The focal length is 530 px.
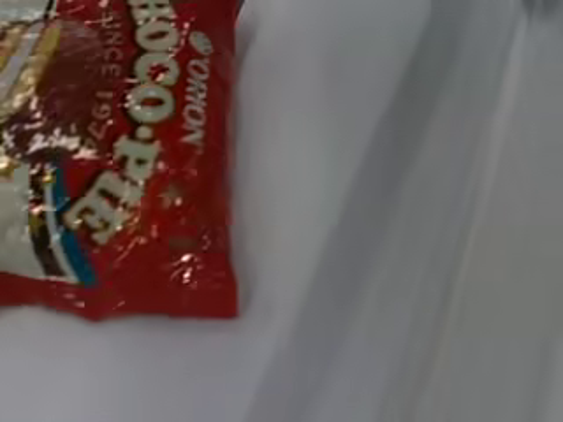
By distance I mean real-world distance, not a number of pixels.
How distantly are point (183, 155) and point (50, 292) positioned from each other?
0.060m

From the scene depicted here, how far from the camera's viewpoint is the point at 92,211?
0.531ft

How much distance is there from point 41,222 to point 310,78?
0.128m

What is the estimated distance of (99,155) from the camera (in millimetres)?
166

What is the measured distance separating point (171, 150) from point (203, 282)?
0.143 feet

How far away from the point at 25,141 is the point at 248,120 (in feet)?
0.288

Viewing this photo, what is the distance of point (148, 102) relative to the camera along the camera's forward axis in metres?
0.175

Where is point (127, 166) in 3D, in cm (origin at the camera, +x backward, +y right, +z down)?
(-16.7, -4.9, -1.4)

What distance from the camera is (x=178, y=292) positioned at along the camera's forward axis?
0.171 metres

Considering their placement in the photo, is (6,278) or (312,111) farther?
(312,111)

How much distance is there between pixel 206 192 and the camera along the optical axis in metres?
0.175

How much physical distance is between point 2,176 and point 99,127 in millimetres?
32

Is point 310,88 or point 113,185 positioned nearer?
point 113,185

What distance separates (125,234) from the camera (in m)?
0.164

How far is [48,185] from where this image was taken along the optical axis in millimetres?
161

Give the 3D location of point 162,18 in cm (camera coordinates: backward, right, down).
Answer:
(-19.0, -4.3, -6.8)

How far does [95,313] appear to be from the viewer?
0.173m

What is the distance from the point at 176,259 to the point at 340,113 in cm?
10.0

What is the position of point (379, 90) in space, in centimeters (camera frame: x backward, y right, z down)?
(-23.4, 4.1, -5.3)

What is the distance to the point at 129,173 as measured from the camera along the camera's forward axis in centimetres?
16.7
